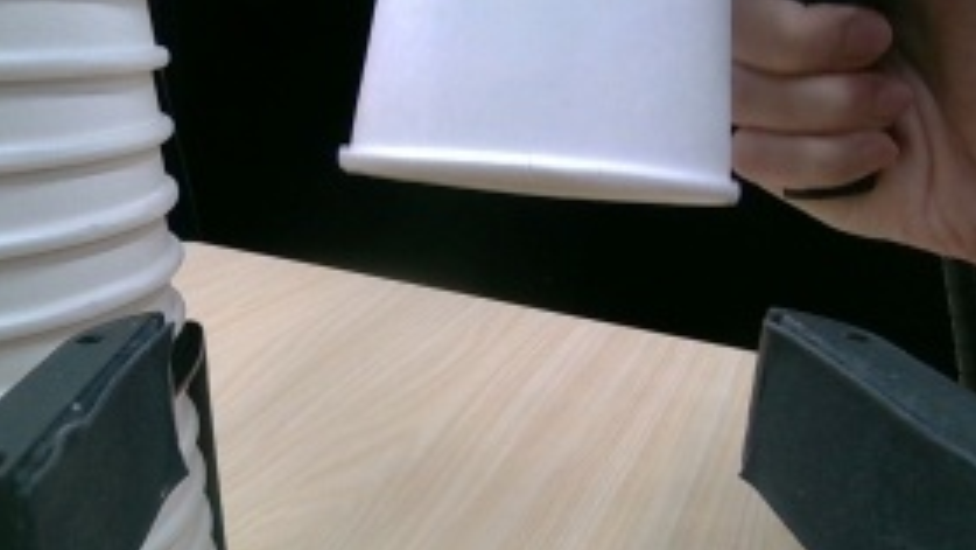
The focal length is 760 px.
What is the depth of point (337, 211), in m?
1.312
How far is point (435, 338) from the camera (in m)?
0.501
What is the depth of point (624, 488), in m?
0.343
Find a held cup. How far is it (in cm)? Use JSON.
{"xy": [547, 43], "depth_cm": 13.4}
